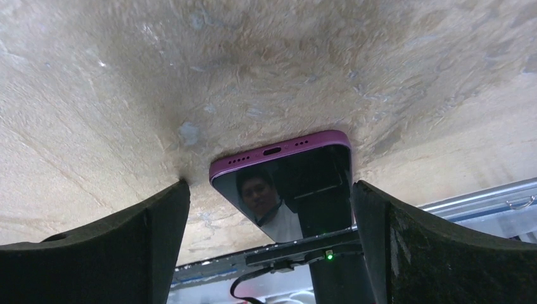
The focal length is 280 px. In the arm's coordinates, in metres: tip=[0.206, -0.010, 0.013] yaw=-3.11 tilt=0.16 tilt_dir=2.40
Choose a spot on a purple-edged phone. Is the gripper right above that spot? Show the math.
Purple-edged phone: pixel (285, 183)
Going straight down, the gripper lands at: (270, 184)
Offset right in the picture ~ 0.008 m
Offset up in the picture ~ 0.001 m
Picture right, in the arm's axes = (cos(yaw), sin(yaw)) = (cos(-3.11), sin(-3.11)) = (-1.000, -0.032)
Picture up, in the arm's axes = (-sin(yaw), cos(yaw)) = (0.032, -1.000)
Move = offset right * picture right + offset up * picture up = 0.008 * (-1.000, -0.032) + 0.001 * (0.032, -1.000) = (-0.008, -0.001) m
Target = tip + move = (0.206, -0.010) + (-0.008, -0.001) = (0.198, -0.011) m
Length of the move = sqrt((-0.008)**2 + (-0.001)**2) = 0.008 m
Lined up (within 0.02 m)? 0.008 < 0.02, so yes
